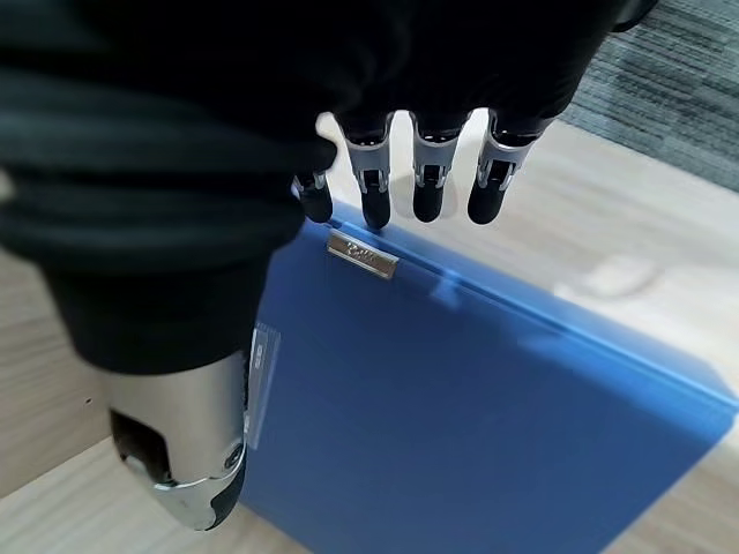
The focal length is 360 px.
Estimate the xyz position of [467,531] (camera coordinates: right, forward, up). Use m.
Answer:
(0.066, 0.210, -0.136)

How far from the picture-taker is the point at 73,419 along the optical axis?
31.8 centimetres

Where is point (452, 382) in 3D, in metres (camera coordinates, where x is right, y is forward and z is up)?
(0.046, 0.167, -0.040)

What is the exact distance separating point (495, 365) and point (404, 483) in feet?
0.349

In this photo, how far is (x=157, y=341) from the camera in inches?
2.40

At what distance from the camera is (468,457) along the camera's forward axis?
0.183 m

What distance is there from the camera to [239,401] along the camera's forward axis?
8.6 centimetres

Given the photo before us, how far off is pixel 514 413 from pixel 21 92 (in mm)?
176

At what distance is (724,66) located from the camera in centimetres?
45.4

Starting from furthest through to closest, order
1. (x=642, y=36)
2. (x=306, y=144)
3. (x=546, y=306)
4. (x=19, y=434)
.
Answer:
(x=642, y=36) > (x=19, y=434) > (x=546, y=306) > (x=306, y=144)

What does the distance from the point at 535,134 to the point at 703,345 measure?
0.535ft

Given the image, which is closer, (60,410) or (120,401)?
(120,401)

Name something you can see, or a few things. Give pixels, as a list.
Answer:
- pale wood shelf [647, 231]

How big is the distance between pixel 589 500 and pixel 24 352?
13.48 inches

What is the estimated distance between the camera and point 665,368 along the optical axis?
13.5 centimetres

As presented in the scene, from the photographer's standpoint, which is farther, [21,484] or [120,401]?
[21,484]

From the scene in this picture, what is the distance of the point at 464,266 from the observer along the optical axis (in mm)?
159

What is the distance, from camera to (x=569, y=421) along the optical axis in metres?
0.148
